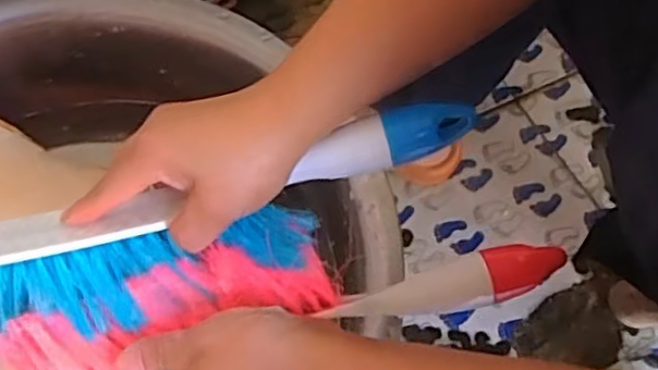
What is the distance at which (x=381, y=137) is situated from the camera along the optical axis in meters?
0.38

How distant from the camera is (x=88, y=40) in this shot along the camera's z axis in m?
0.71

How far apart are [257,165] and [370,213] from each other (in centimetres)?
23.5

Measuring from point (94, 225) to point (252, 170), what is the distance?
100mm

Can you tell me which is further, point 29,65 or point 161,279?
point 29,65

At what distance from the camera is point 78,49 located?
2.339 feet

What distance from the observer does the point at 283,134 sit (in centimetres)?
35.9

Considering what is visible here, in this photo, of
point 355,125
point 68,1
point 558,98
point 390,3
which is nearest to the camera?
point 390,3

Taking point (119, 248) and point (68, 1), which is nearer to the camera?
point (119, 248)

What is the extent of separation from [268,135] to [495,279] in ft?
0.52

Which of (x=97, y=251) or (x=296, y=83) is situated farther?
(x=97, y=251)

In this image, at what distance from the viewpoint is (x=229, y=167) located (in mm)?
361

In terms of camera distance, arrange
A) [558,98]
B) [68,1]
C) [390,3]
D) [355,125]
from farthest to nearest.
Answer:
[558,98] > [68,1] > [355,125] > [390,3]

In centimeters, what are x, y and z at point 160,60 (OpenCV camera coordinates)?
(-17.1, -12.7, 71.5)

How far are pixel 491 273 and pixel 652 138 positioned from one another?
0.563 ft

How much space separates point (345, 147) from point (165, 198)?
104 millimetres

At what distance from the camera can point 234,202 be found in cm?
36.6

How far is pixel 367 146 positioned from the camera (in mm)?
380

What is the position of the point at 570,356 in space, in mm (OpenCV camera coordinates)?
(235, 166, 687)

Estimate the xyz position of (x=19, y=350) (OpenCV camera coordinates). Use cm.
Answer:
(-17.2, 9.2, 40.0)

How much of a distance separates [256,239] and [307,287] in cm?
3.9

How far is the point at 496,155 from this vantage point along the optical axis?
794 mm

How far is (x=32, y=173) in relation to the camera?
639 mm
